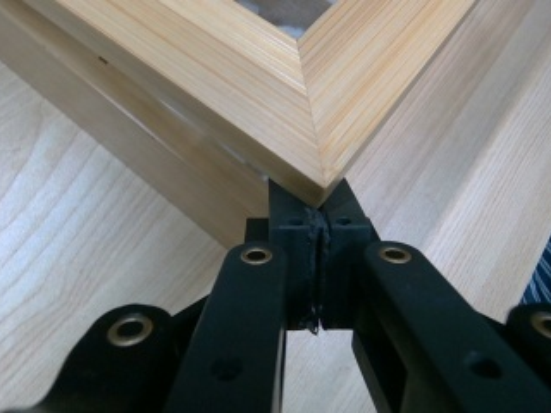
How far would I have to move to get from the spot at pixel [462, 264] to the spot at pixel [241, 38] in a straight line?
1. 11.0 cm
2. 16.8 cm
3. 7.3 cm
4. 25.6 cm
2.

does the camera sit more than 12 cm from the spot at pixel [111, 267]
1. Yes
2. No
1.

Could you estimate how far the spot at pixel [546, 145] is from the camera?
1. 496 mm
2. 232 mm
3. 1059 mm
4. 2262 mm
2.

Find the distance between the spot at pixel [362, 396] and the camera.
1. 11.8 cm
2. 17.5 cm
2.

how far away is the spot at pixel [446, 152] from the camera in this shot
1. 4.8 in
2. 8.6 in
2.

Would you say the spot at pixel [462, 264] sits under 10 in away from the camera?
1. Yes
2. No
1.

